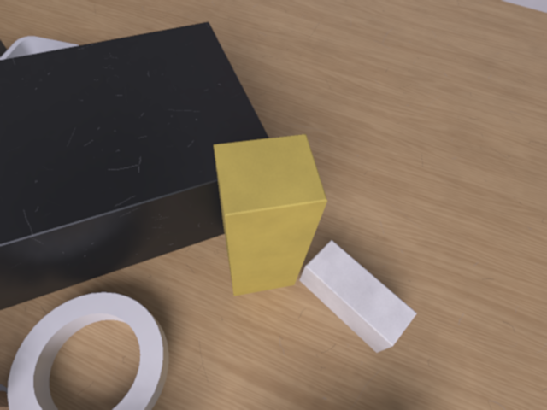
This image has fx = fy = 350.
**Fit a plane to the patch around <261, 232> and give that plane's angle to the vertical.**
0°

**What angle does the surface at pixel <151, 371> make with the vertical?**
90°

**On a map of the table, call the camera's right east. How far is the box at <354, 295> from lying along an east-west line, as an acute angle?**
44°

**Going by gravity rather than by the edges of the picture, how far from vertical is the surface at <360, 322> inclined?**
1°

